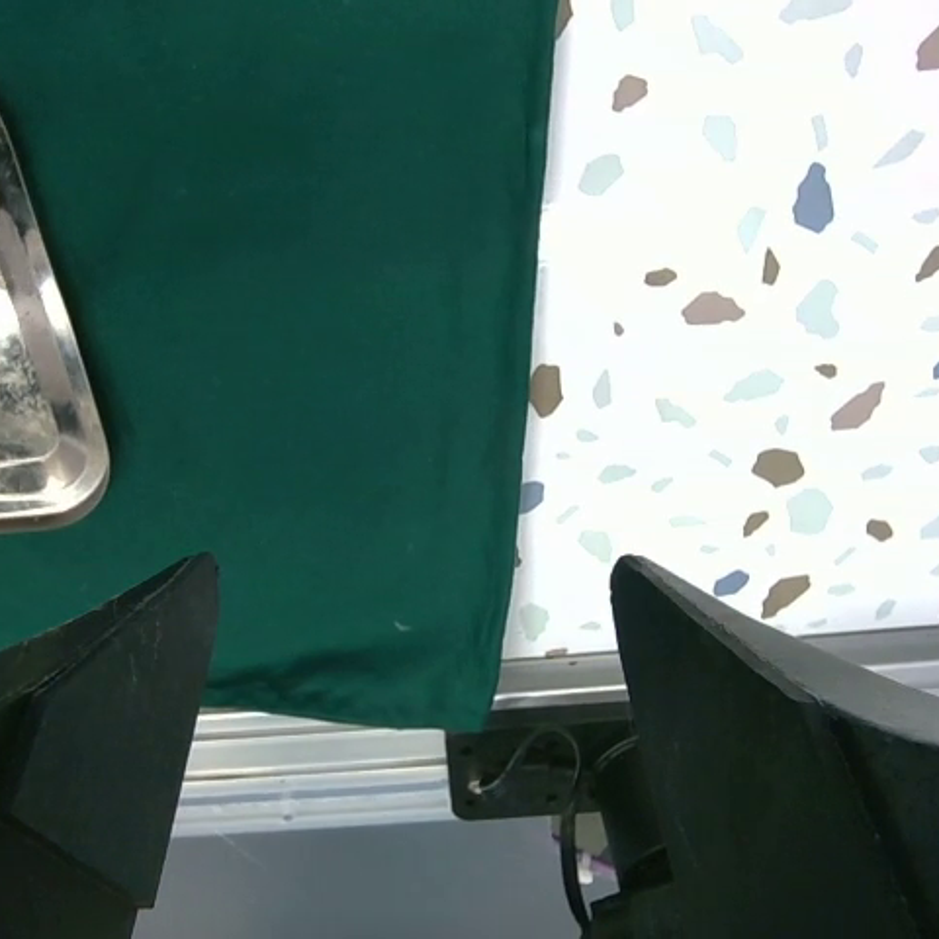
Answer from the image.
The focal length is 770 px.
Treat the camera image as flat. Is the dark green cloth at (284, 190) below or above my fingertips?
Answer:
above
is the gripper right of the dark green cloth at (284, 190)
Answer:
yes
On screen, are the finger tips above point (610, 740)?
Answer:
yes
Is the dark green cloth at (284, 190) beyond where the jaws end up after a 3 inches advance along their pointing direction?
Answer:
yes
